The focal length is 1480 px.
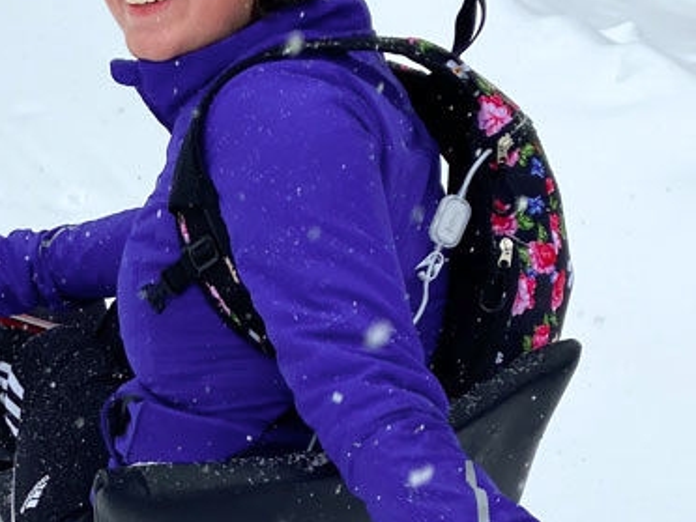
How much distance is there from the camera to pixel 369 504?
61.9 inches

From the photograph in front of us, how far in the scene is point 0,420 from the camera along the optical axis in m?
2.62

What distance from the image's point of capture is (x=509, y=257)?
1.89 metres

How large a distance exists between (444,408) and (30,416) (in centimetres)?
97

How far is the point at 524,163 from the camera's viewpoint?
191 cm

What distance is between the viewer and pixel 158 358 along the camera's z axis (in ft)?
6.28

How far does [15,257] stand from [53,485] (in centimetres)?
53

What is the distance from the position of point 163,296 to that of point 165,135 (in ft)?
8.94

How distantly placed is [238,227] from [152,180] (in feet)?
8.94

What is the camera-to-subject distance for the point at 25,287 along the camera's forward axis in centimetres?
259

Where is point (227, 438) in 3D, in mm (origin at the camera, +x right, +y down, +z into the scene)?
(-157, 231, 1926)

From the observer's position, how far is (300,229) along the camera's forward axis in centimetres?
159

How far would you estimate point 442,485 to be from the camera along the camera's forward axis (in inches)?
59.6

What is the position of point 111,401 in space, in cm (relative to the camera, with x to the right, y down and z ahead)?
(-34, 20, 213)

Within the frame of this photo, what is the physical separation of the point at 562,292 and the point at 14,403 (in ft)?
3.66

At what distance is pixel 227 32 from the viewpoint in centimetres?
196

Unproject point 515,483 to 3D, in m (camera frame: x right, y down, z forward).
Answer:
(0.22, 0.29, 1.99)

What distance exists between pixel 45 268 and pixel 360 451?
3.88 ft
